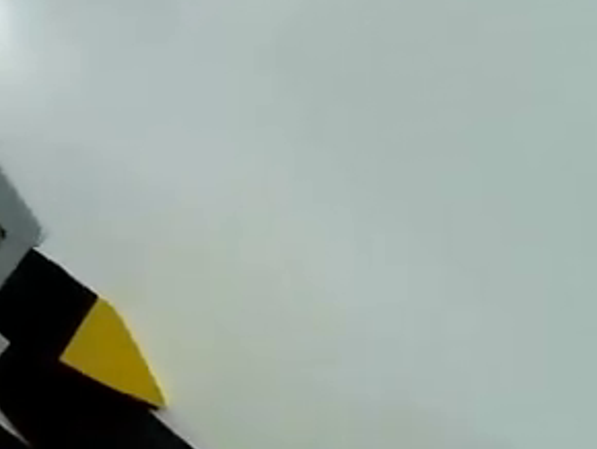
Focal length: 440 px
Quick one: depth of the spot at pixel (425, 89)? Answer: 238 mm
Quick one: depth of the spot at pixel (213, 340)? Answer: 164 mm
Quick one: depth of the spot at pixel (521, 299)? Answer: 182 mm
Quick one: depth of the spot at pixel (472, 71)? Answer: 250 mm
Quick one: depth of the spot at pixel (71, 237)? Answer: 179 mm
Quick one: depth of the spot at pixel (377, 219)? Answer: 197 mm
